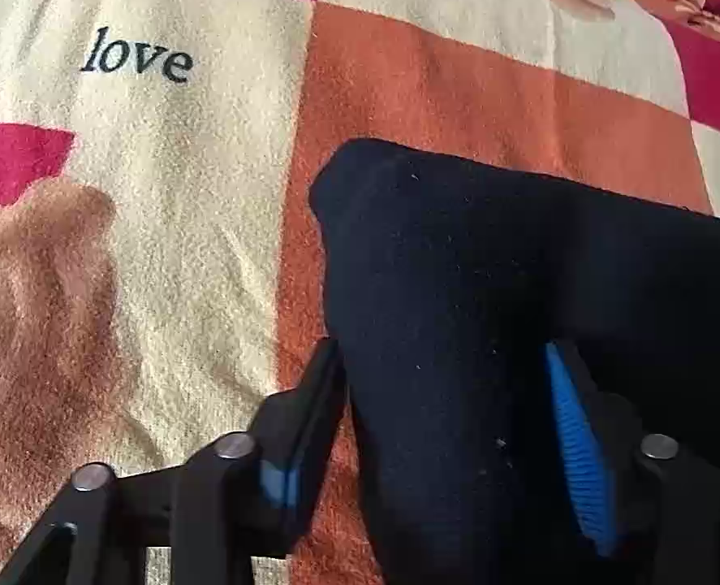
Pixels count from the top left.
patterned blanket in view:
Yes.
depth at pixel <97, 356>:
134mm.
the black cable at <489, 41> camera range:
No black cable visible.
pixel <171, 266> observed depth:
156mm.
